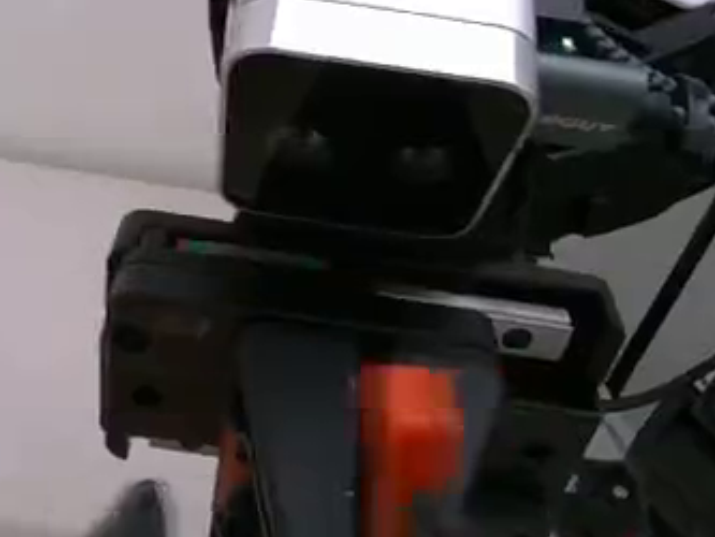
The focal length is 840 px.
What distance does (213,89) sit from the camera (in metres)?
0.882

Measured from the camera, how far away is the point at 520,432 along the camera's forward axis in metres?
0.182

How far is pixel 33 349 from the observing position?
0.639 meters

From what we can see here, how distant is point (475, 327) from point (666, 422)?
0.354 metres

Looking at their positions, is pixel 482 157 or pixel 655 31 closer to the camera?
pixel 482 157

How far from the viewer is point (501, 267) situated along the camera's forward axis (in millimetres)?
170

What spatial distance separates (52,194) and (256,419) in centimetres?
77.9

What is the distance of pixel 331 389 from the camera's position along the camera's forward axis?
14.0cm

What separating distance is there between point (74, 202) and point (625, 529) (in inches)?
23.01

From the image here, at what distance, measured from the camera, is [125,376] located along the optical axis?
6.40 inches

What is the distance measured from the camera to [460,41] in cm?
10.7

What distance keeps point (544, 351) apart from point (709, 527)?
33.5 cm

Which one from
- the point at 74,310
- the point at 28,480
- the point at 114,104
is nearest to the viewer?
the point at 28,480

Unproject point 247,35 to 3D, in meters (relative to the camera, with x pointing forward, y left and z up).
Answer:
(0.104, 0.014, 0.030)

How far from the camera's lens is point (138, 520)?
0.080 m

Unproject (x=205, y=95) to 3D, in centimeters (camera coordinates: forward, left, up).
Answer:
(88.5, 16.5, 18.7)

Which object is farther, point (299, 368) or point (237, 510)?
point (237, 510)

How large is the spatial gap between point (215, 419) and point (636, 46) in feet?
0.532

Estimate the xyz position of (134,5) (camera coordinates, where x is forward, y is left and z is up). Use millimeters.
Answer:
(818, 226, 267)

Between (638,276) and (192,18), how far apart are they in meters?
0.606

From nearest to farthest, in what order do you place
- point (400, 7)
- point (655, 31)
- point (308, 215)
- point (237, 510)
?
point (400, 7) → point (308, 215) → point (237, 510) → point (655, 31)

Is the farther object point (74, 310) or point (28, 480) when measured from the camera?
point (74, 310)

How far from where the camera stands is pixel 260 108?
11.3 centimetres
